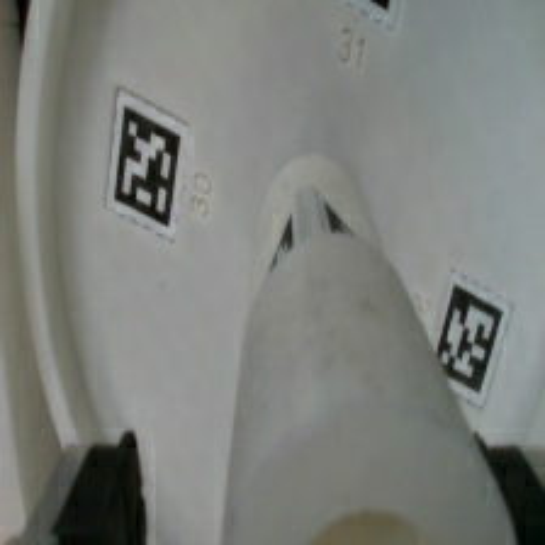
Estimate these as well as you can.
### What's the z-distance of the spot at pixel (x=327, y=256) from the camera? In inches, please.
3.0

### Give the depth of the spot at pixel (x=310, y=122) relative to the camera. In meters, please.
0.136

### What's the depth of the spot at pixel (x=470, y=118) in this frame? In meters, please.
0.135

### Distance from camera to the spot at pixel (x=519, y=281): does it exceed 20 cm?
no

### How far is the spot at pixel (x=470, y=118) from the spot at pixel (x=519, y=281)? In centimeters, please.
4.1

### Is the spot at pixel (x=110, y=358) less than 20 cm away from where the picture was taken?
yes

